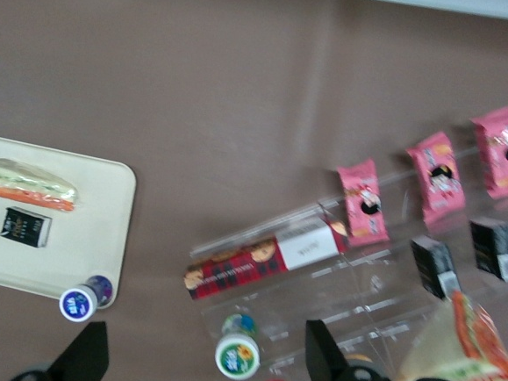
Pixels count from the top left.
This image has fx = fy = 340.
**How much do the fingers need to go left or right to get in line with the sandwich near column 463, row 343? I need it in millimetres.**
Maybe 246 millimetres right.

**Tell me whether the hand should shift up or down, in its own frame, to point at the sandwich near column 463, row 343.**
You'd move down.

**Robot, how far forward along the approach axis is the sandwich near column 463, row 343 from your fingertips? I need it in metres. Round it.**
0.18 metres.

